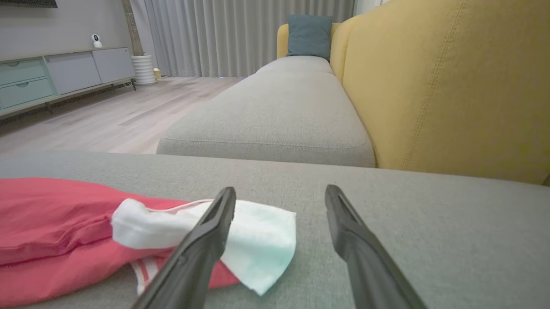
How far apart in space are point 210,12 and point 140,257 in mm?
3921

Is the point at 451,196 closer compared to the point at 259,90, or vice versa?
the point at 451,196

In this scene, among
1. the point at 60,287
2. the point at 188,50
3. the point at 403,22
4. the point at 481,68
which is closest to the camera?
the point at 60,287

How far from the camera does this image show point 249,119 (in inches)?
23.50

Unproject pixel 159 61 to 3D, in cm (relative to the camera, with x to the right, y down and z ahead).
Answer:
(-186.2, -149.8, 375.0)

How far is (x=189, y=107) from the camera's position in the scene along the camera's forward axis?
212.3cm

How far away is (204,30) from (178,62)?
0.67 meters

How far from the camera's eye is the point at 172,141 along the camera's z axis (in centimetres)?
56.5

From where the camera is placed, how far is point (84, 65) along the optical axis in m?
2.20

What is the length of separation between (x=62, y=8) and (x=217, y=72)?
1.89 metres

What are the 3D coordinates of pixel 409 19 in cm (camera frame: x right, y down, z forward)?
(27.2, -27.3, 46.4)

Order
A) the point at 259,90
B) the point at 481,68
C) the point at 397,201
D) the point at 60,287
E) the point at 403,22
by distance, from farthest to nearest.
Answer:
the point at 259,90, the point at 403,22, the point at 481,68, the point at 397,201, the point at 60,287

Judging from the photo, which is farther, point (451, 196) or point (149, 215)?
point (451, 196)

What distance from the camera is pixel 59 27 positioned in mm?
2255

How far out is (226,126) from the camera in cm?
57.6

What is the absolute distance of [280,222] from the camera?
0.18 metres

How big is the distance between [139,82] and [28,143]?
191.2cm

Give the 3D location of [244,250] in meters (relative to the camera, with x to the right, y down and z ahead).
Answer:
(-0.022, 0.071, 0.160)

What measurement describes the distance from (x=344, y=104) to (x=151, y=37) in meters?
3.95

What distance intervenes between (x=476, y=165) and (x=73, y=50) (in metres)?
2.93

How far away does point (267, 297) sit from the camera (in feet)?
0.50

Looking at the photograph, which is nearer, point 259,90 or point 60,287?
point 60,287

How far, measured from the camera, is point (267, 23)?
3.33 metres
